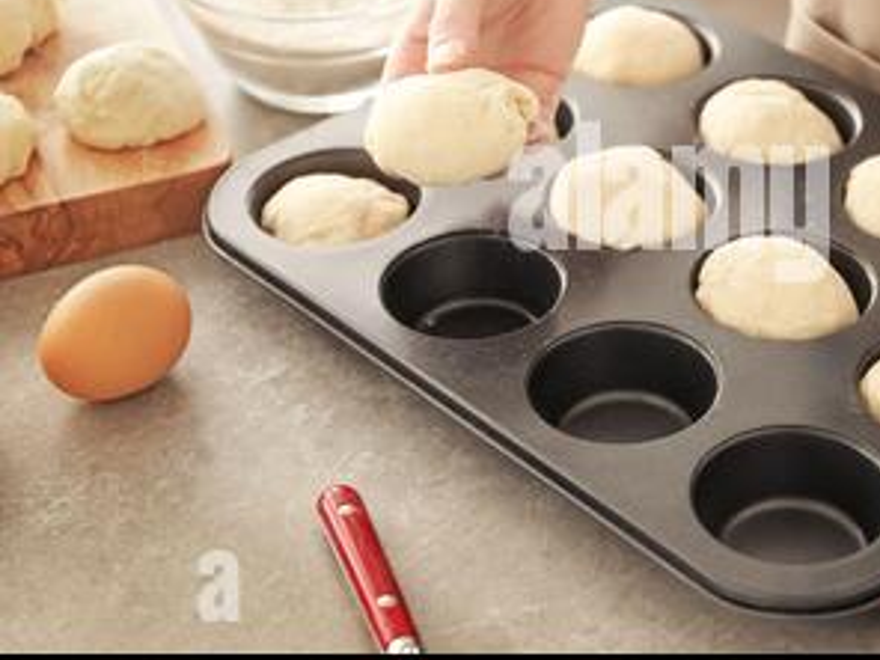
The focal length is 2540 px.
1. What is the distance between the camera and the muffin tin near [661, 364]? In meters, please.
0.966 m
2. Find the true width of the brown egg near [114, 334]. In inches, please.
1.8 in
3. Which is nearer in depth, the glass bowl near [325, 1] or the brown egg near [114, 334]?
the brown egg
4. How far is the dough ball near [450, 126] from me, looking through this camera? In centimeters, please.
100.4 cm
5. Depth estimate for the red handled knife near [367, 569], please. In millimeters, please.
871 mm
